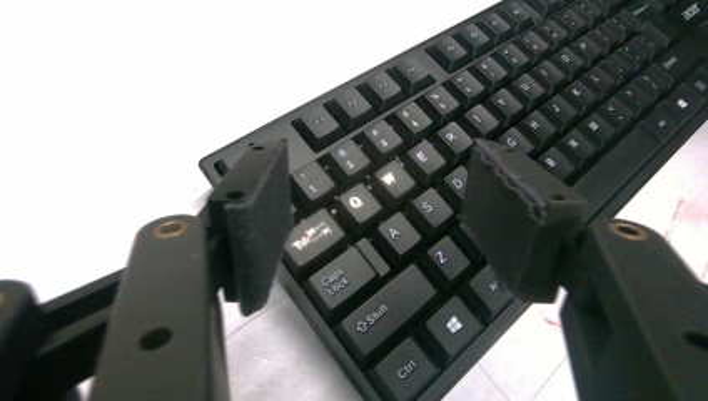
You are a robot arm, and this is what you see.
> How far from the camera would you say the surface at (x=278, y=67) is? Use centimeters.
I'd say 19.3 centimeters.
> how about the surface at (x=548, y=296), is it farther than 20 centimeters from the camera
No
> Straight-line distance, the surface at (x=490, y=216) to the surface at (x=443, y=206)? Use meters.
Straight line: 0.054 meters.
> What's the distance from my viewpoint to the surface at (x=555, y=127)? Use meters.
It's roughly 0.181 meters from the lens.
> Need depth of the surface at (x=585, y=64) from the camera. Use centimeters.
Around 20.3 centimeters.
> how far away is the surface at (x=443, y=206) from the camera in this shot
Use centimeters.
Estimated at 15.0 centimeters.
